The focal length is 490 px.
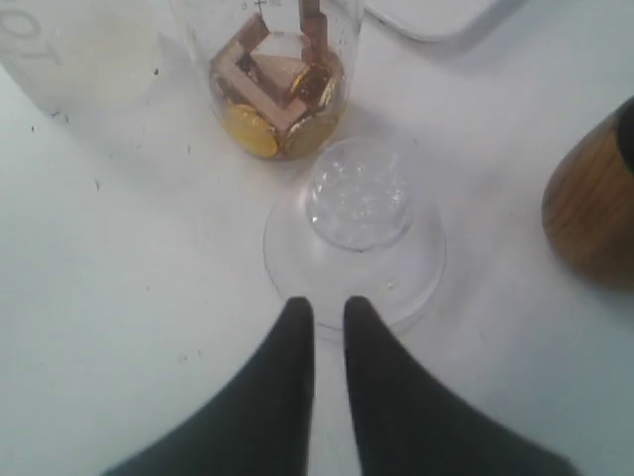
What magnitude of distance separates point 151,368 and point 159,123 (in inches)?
5.71

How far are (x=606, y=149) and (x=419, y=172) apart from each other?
0.106 metres

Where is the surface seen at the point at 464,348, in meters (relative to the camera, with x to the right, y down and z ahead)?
(0.070, 0.063, 0.233)

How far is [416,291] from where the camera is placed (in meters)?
0.245

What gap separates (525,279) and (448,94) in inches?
5.00

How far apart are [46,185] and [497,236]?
24.8 centimetres

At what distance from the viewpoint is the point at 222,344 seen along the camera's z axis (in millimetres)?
232

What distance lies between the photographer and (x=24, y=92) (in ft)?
0.997

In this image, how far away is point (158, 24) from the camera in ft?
1.108

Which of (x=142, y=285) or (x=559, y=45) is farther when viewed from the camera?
(x=559, y=45)

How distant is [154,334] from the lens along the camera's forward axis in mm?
234

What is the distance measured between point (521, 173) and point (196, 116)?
195 millimetres

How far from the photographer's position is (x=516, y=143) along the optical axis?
293 millimetres

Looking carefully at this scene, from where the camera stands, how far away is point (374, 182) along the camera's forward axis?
0.909ft

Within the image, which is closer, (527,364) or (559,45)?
(527,364)

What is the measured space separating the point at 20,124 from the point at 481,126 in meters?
0.277

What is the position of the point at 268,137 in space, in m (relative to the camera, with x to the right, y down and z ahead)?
(-0.025, -0.041, 0.258)

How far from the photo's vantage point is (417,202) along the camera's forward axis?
0.271 m

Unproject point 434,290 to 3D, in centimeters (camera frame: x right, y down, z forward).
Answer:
(6.0, 3.8, 24.6)

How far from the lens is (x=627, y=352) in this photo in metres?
0.233

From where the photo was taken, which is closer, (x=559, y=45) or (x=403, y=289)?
(x=403, y=289)
